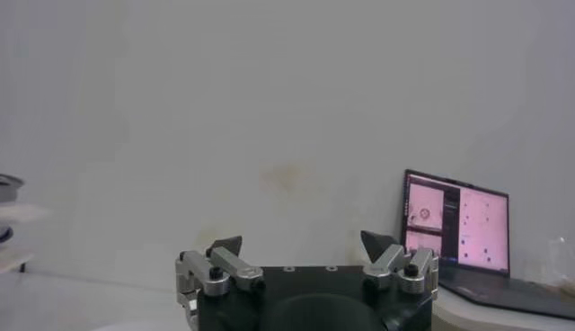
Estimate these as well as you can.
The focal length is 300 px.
[request] By how much does the camera's distance to pixel (x=464, y=201) exceed its distance to pixel (x=212, y=116)? Tell me briefly.
[reply] Approximately 12.6 cm.
[request] Does pixel (x=154, y=301) lie farther from the camera than pixel (x=412, y=172)? True or false?
[reply] False
[request] distance camera pixel (x=305, y=13)
Tell me briefly.
[reply] Roughly 74.8 cm.
[request] How far is it from pixel (x=154, y=301) over to pixel (x=413, y=67)? Tell me briefly.
[reply] About 86.1 cm apart.
